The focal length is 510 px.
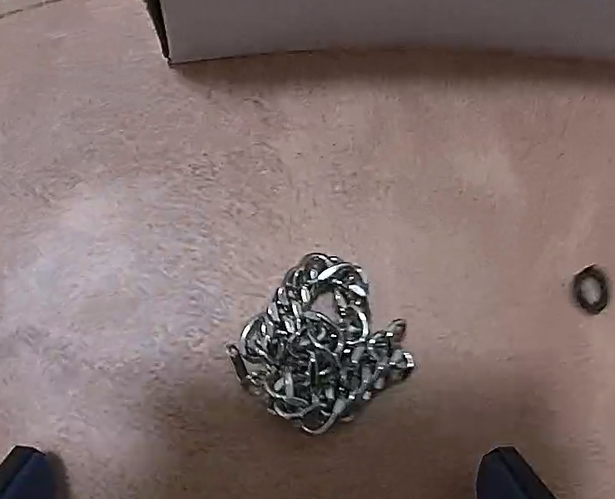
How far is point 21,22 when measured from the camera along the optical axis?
0.428 ft

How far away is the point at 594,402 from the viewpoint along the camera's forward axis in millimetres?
116

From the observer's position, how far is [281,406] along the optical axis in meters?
0.106

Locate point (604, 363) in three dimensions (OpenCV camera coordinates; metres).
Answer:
(0.081, 0.028, 0.120)

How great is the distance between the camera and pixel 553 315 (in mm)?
121

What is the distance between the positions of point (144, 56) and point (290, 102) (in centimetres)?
4.3

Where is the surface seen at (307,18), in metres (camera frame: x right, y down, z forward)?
(0.001, -0.068, 0.139)

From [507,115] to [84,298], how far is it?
12.4cm

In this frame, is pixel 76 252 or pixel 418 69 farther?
pixel 418 69

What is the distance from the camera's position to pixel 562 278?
0.125 metres

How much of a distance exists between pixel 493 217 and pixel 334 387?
6.1 cm

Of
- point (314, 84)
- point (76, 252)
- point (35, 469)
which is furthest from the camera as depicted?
point (314, 84)

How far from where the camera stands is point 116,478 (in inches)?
3.81

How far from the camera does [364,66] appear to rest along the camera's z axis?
0.451 feet

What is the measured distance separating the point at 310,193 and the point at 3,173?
0.261 ft

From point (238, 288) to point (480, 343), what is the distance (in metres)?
0.059

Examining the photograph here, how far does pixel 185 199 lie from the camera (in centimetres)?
11.8

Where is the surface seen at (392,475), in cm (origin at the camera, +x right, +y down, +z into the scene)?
(2.0, 5.0, 10.5)

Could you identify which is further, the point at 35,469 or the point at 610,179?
the point at 610,179

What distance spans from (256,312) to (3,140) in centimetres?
8.3

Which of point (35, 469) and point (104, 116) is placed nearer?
point (35, 469)

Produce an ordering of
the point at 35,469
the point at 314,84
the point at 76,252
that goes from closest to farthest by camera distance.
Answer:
1. the point at 35,469
2. the point at 76,252
3. the point at 314,84

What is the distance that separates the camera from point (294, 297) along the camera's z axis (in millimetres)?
114
